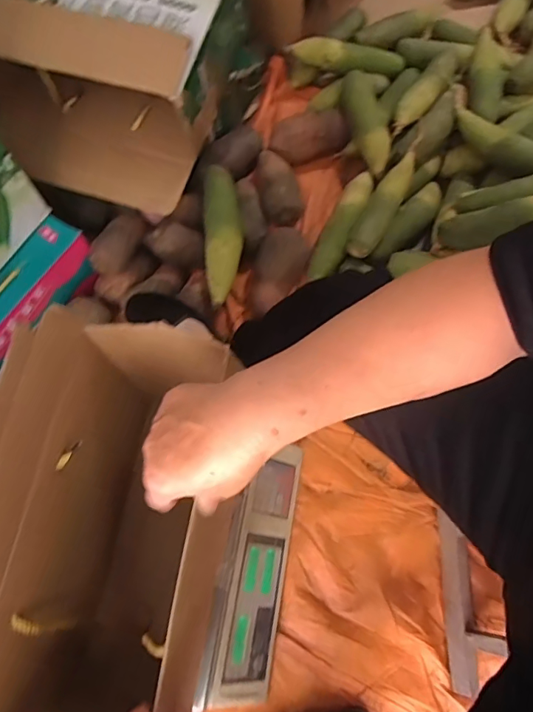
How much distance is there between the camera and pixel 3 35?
643mm

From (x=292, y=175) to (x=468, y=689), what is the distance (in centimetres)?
84.4

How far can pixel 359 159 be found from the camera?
89.0 centimetres

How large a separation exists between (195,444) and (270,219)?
25.10 inches

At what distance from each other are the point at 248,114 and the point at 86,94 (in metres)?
0.308

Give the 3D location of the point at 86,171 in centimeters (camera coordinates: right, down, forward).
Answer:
(-28.5, -29.4, 76.0)

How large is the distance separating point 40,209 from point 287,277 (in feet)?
1.284

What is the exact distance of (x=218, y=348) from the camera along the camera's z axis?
16.40 inches

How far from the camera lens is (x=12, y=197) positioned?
0.664 metres

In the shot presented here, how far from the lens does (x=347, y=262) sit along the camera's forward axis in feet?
2.622

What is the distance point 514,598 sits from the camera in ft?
1.459

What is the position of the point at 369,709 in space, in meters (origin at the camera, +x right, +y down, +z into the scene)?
(0.137, 0.469, 0.640)

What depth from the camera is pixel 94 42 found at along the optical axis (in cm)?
63.3

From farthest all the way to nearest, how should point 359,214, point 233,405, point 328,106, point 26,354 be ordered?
point 328,106 > point 359,214 > point 26,354 > point 233,405

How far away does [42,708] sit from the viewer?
440 mm

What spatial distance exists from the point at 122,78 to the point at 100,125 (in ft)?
0.569

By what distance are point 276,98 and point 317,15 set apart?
0.582ft

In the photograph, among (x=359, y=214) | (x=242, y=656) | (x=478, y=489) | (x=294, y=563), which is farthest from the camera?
(x=359, y=214)

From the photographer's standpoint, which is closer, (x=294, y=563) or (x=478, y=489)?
(x=478, y=489)

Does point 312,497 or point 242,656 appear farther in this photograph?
point 312,497

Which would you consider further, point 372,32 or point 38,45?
point 372,32

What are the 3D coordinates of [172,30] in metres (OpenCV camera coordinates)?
(-0.127, -0.438, 0.645)

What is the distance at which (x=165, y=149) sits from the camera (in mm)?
765
